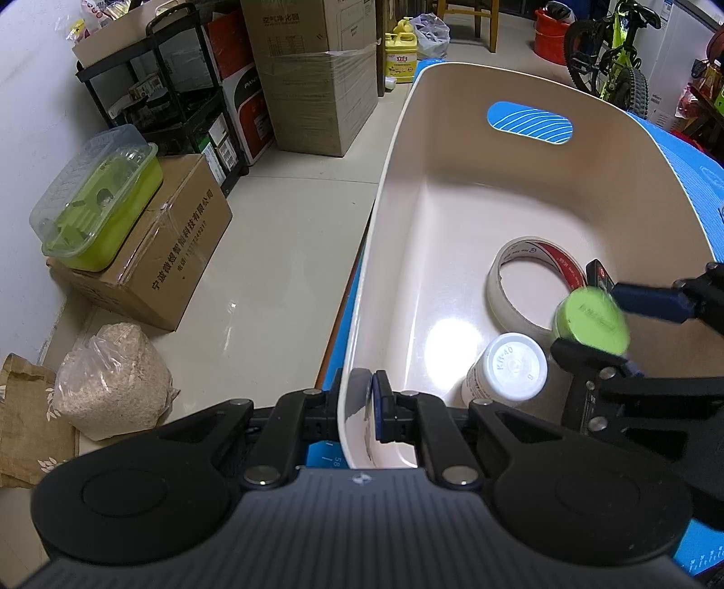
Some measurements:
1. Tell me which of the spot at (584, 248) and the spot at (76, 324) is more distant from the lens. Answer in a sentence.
Of the two, the spot at (584, 248) and the spot at (76, 324), the farther is the spot at (76, 324).
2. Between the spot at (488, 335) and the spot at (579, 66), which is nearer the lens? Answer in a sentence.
Measured from the camera, the closer of the spot at (579, 66) and the spot at (488, 335) is the spot at (488, 335).
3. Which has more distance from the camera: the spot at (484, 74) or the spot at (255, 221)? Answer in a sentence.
Between the spot at (255, 221) and the spot at (484, 74), the greater distance from the camera belongs to the spot at (255, 221).
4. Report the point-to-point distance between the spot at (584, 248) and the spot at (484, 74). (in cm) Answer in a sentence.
The 3D distance between the spot at (584, 248) and the spot at (484, 74) comes to 17.8 cm.
